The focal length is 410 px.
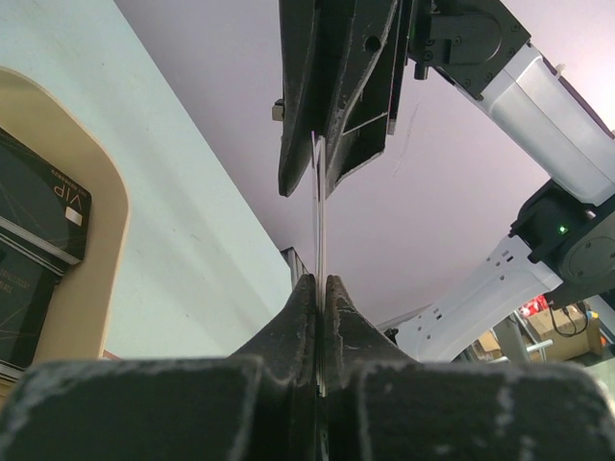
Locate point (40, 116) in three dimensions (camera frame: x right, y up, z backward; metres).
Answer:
(-0.146, 0.062, -0.231)

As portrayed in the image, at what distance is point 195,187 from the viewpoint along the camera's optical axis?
1.587ft

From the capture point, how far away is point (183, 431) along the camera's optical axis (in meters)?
0.030

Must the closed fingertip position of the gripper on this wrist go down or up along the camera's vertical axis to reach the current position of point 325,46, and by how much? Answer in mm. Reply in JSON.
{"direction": "up", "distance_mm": 113}

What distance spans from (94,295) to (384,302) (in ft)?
2.447

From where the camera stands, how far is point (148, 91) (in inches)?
18.45

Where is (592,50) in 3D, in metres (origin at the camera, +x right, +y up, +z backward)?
(0.433, 0.274, -0.603)

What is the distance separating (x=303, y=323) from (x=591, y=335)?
433.0 cm

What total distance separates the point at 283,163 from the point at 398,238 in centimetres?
63.6

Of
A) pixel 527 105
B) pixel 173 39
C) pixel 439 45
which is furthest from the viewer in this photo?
pixel 173 39

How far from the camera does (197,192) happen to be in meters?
0.481

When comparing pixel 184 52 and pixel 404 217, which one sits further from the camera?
pixel 404 217

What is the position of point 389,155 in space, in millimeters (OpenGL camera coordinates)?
(139, 127, -691)

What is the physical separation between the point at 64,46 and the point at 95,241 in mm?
206

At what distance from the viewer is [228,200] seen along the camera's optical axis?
56.9cm

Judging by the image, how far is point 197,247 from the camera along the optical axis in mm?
423

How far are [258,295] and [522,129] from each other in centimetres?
35.3

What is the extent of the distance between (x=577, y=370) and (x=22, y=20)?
398 millimetres

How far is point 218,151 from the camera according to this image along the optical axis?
664 millimetres

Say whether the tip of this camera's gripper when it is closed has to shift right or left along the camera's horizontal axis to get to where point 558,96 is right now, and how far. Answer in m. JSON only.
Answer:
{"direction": "right", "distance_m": 0.198}

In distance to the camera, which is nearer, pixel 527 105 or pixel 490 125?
pixel 527 105

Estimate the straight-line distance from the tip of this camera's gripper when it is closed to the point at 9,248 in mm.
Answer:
156

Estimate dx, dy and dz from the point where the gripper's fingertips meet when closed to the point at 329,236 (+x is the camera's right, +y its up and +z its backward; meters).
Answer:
(0.037, 0.006, -0.636)

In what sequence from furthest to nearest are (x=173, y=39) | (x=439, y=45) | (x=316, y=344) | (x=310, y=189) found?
1. (x=310, y=189)
2. (x=173, y=39)
3. (x=439, y=45)
4. (x=316, y=344)

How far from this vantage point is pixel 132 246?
321mm

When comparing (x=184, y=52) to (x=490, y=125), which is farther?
(x=490, y=125)

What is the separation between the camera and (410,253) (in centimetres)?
82.1
